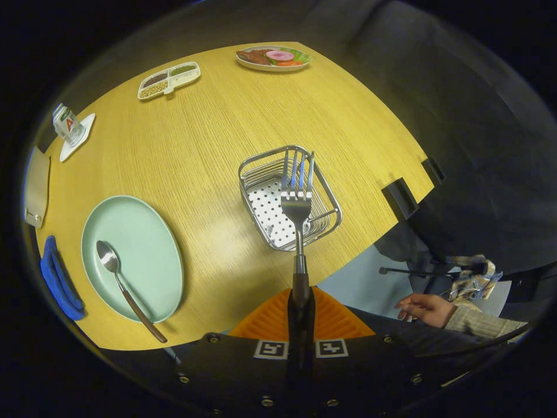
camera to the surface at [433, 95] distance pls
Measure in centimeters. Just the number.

32.1

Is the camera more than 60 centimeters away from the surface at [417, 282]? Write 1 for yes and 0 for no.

1

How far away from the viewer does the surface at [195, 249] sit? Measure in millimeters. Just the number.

233

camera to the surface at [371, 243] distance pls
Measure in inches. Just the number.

10.8

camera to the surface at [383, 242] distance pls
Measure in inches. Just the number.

45.8

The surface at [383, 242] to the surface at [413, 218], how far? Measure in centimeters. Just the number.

30.8

